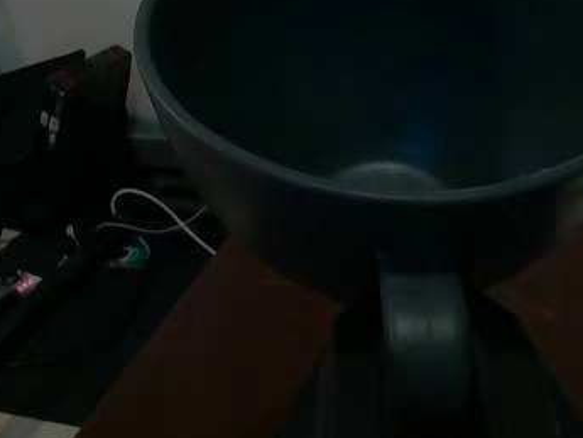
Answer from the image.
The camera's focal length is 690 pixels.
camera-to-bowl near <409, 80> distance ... 16.7 centimetres.
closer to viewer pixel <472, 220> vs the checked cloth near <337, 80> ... Not in the image.
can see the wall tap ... 0.
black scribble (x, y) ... Can't see any black scribble.
